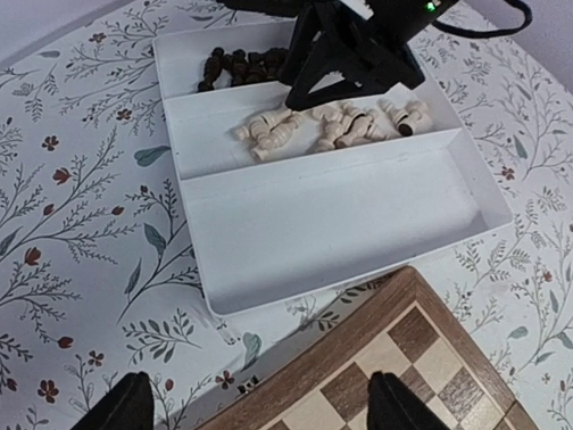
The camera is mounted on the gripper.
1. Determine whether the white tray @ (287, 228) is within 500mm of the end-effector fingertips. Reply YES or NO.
YES
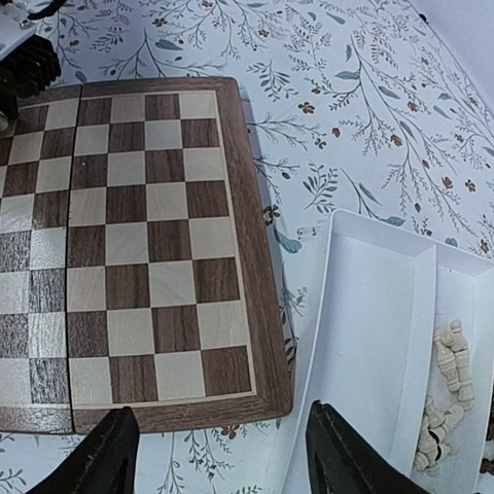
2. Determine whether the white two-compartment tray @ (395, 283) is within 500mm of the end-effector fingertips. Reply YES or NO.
YES
